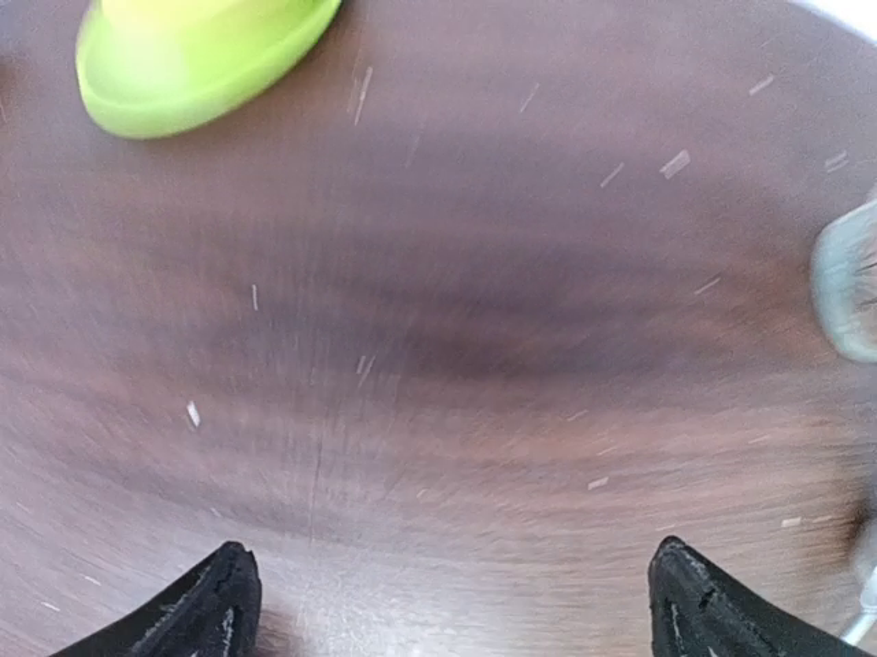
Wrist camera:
In the gripper's frame, the scoop at (162, 65) sits relative to its pointing line, up or down, at 128 millimetres up.
The arm's lateral step to align the jaws with the scoop at (162, 65) is 123 millimetres to the left.
